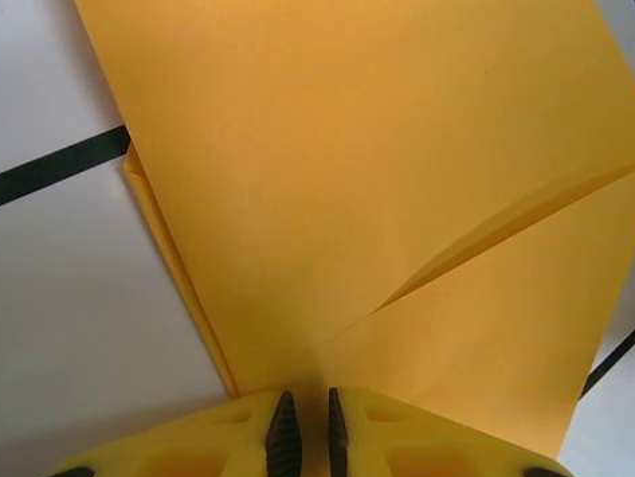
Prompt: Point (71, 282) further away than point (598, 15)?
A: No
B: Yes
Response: A

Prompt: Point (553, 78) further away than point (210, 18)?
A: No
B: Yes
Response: B

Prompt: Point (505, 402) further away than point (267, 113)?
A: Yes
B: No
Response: A

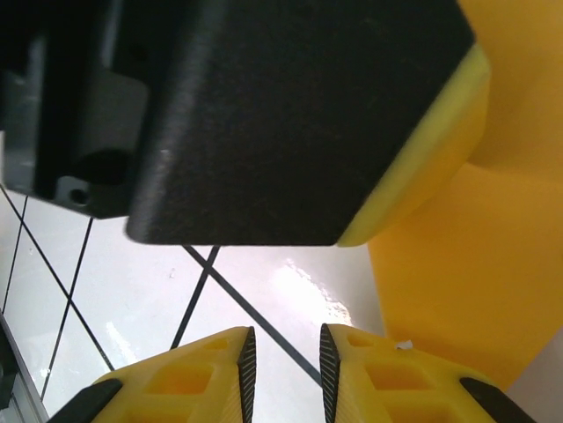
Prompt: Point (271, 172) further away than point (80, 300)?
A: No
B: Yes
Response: A

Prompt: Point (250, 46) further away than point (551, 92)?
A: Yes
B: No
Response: B

